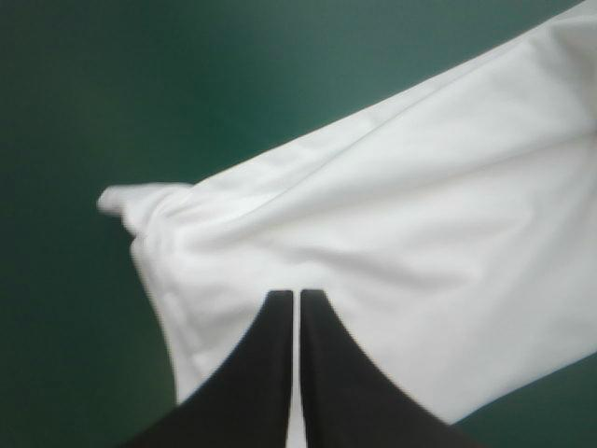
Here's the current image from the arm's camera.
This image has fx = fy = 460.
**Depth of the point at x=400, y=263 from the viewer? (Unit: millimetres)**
294 mm

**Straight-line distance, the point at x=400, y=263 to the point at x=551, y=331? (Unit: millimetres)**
95 mm

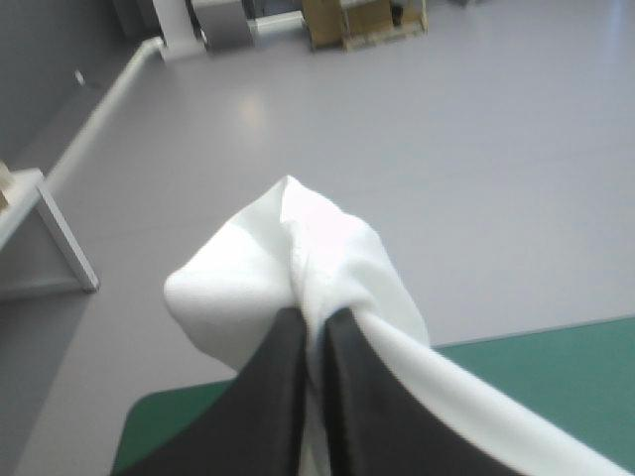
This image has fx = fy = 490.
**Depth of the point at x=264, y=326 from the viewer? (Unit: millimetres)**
128 mm

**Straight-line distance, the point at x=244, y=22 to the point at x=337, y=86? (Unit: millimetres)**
1960 mm

